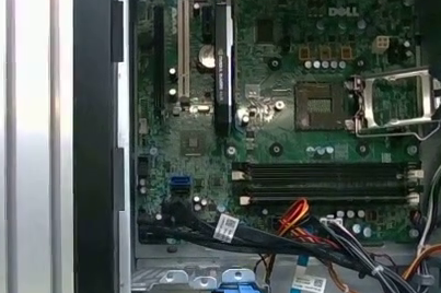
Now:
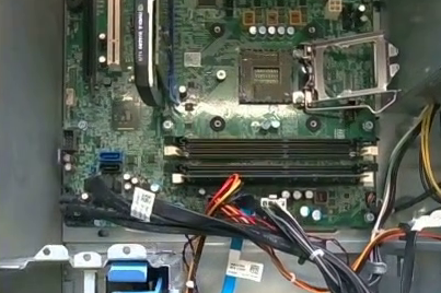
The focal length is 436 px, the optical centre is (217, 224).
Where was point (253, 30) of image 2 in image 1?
[308, 64]
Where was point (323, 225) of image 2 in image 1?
[372, 240]
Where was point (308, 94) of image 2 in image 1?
[358, 122]
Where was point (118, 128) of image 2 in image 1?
[186, 154]
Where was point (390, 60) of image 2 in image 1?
[434, 93]
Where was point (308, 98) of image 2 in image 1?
[358, 126]
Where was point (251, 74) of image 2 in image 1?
[306, 104]
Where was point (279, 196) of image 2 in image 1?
[335, 215]
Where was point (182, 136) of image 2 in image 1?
[245, 161]
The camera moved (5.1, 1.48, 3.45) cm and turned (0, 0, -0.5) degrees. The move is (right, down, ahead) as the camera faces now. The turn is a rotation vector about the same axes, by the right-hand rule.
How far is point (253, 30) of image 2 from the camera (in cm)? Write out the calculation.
In image 1: (308, 64)
Lens distortion: small
With the camera's turn undone = (308, 64) rotated by (0, 0, 0.5) degrees = (309, 65)
Disparity in x = 309 - 253 = 56 px
Pixels from centre = 309 - 217 = 92 px
Depth = (focal length * move right - pixels from centre * move ahead) / disparity = (436 * 5.1 - 92 * 3.45) / 56 = (2223.6 - 317.4) / 56 = 1906.2 / 56 = 34.0 cm
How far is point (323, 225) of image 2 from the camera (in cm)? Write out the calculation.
In image 1: (372, 240)
Lens distortion: small
With the camera's turn undone = (372, 240) rotated by (0, 0, 0.5) degrees = (372, 241)
Disparity in x = 372 - 323 = 49 px
Pixels from centre = 372 - 217 = 155 px
Depth = (focal length * move right - pixels from centre * move ahead) / disparity = (436 * 5.1 - 155 * 3.45) / 49 = (2223.6 - 534.75) / 49 = 1688.85 / 49 = 34.5 cm
